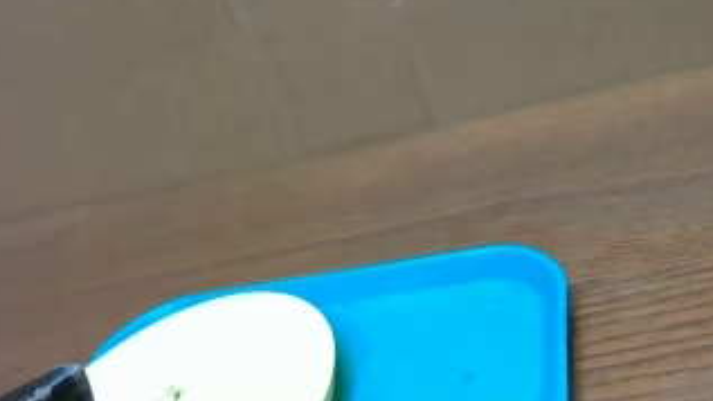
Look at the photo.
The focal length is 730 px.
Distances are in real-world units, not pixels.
distance between pixel [610, 312] and pixel [473, 217] - 0.147 m
depth of pixel [590, 305] - 0.377 m
lens-to-pixel [473, 217] distance - 0.497 m
shallower of pixel [77, 348] and pixel [610, 312] - pixel [610, 312]
which farther pixel [61, 149] vs pixel [617, 237] - pixel [61, 149]
range to pixel [64, 269] - 0.674 m
